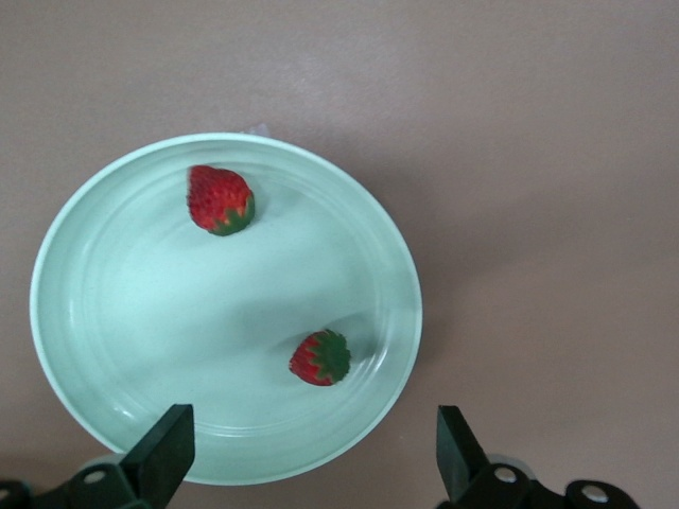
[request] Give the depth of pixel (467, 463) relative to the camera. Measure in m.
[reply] Around 0.114 meters.
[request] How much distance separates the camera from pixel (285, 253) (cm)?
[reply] Approximately 22.8 centimeters.
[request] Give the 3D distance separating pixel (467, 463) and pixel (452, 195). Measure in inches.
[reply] Roughly 6.1 inches.
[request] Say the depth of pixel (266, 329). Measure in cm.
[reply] The camera is 23.8 centimeters from pixel (266, 329).
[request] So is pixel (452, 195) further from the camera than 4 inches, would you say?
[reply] Yes
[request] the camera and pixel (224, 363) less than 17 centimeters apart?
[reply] No
